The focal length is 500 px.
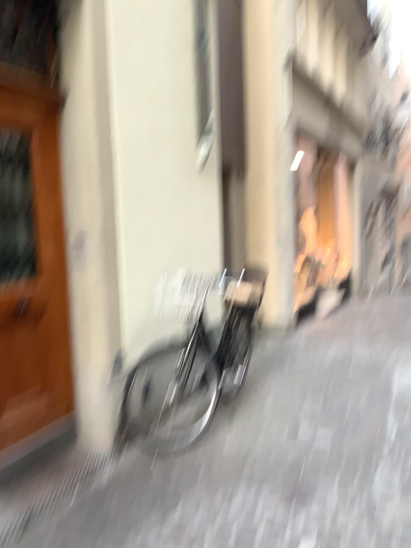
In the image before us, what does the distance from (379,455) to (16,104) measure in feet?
9.95

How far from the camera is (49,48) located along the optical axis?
3018 mm

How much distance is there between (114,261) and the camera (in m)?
3.14

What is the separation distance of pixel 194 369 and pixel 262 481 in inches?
62.3

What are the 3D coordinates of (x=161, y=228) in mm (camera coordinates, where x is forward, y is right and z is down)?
(3752, -329, -338)

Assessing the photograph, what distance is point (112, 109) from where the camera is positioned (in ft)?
10.2

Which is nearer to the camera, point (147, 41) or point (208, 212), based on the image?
point (147, 41)

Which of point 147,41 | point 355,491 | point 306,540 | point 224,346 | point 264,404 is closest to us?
point 306,540

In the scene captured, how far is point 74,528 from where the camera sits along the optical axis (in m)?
2.46

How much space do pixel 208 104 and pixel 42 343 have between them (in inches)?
102

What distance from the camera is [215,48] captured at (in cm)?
455

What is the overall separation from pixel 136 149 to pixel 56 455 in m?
2.05

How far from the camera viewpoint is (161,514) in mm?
2592

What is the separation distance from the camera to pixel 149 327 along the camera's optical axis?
11.9 feet

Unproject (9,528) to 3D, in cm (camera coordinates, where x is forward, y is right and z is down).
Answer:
(240, -93, 121)

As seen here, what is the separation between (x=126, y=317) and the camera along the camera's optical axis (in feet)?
11.0

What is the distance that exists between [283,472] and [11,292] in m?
1.92

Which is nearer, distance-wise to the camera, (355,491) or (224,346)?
(355,491)

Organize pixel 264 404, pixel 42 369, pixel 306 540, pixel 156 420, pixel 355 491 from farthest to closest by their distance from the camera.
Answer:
1. pixel 264 404
2. pixel 156 420
3. pixel 42 369
4. pixel 355 491
5. pixel 306 540

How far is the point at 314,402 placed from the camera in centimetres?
411

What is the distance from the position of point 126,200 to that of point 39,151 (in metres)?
0.63

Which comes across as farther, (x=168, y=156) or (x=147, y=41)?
(x=168, y=156)

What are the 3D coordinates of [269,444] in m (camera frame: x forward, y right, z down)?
(3.42, 0.43, 1.16)
